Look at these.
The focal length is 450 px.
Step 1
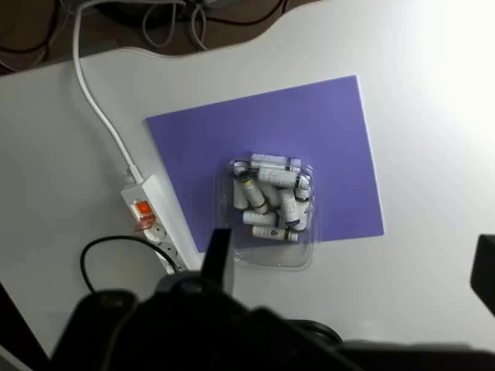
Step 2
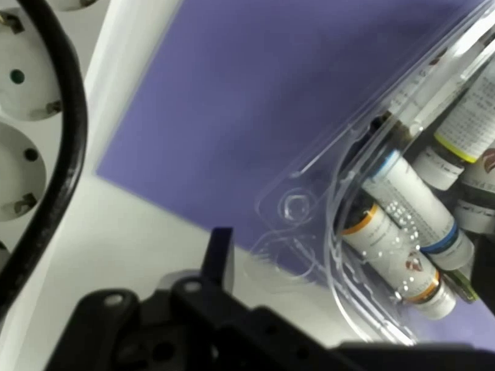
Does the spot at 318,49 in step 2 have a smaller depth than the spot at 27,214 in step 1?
yes
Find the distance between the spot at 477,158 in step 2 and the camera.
0.208 metres
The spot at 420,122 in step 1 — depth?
0.612 metres
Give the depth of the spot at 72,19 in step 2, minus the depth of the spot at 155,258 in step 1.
-0.665 metres
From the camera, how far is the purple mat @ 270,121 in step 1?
0.658 metres
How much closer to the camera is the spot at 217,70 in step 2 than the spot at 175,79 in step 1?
0.448 metres
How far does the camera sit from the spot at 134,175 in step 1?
0.740 metres
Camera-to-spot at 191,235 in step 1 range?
0.791 metres
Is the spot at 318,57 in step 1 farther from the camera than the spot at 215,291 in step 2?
yes
